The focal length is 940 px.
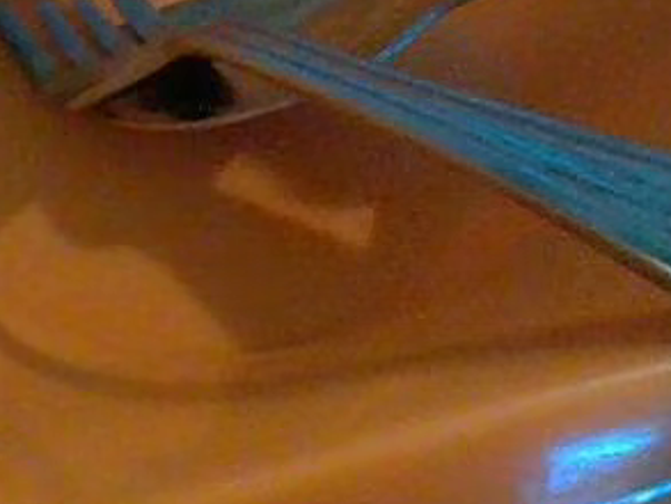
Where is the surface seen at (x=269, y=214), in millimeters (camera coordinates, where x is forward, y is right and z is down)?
(115, -8, -4)

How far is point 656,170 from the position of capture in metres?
0.061

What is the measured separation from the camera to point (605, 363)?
0.169 ft

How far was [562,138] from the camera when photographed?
6.5 cm

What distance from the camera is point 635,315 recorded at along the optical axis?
5.5 cm

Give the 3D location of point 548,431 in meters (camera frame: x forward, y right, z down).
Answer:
(0.049, 0.012, 0.010)

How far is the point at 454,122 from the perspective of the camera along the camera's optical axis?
2.76 inches

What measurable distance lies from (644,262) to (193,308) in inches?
2.10

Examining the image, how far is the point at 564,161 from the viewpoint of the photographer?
0.208ft

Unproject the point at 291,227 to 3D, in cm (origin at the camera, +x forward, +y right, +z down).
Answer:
(11.3, -0.5, -0.3)

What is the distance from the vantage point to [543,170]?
0.064 metres

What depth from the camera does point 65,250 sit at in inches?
4.03

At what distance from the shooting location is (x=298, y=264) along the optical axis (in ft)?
0.355
